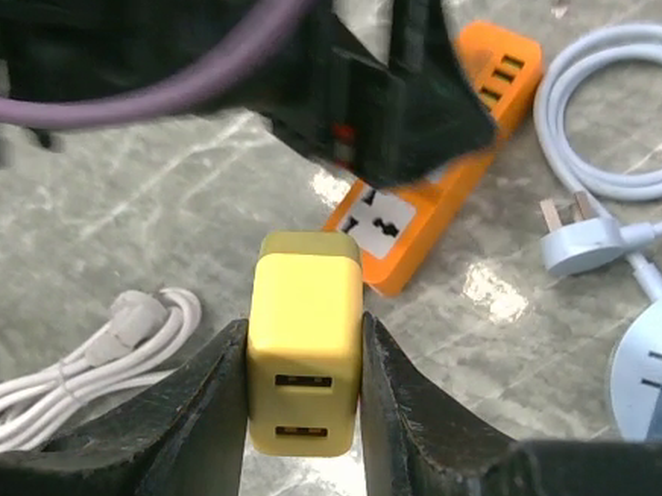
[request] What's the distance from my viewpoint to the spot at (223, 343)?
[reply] ~5.0 inches
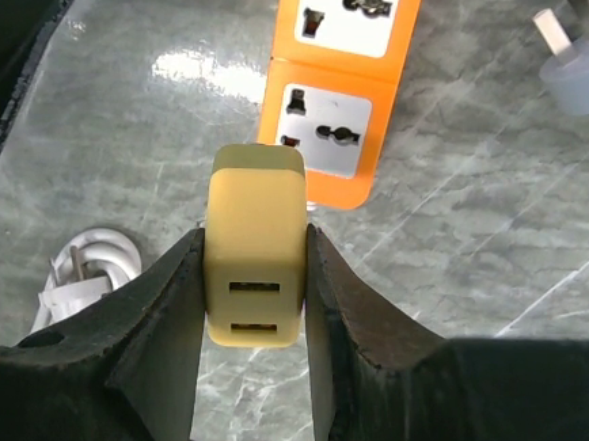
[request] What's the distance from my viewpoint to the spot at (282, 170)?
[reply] ~5.8 inches
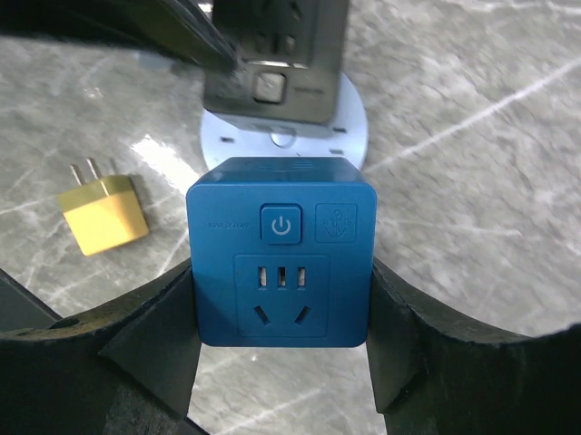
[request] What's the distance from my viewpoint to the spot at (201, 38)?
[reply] ~4.2 inches
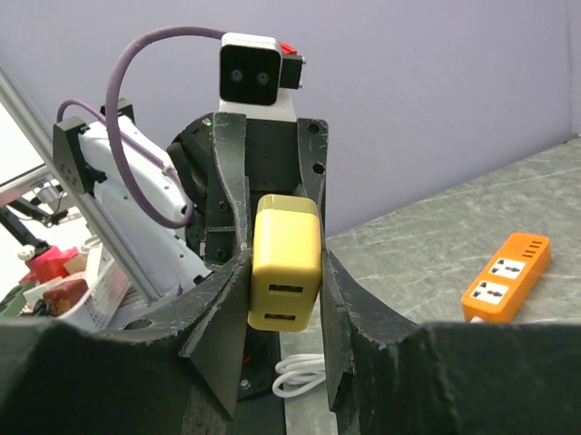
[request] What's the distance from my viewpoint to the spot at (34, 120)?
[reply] ~24.8 inches
